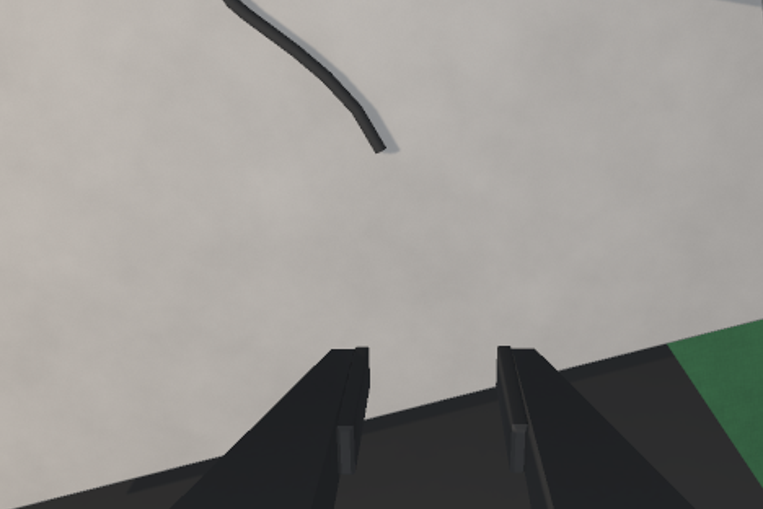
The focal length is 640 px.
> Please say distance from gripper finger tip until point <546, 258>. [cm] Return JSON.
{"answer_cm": 26.4}
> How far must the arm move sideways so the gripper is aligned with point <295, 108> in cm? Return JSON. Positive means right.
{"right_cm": -7.2}
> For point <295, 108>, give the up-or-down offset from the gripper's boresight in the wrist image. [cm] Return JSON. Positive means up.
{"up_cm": 0.6}
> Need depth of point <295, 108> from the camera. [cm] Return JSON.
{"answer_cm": 33.1}
